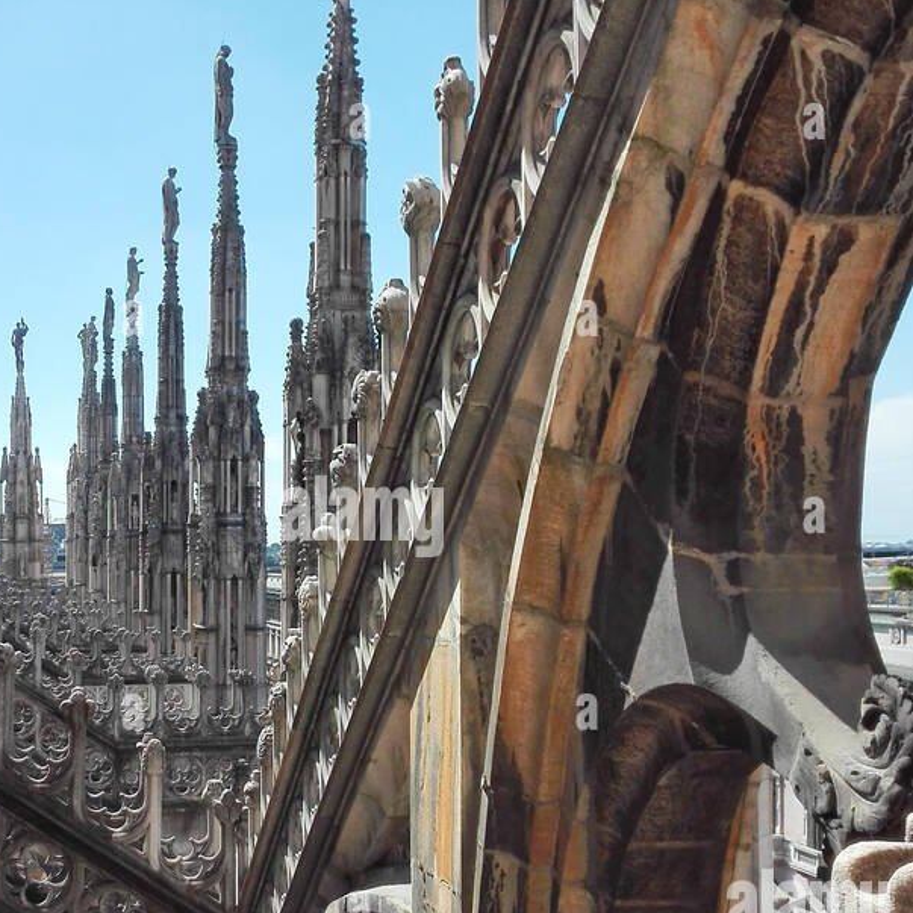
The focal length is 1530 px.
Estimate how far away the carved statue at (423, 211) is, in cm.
441.6
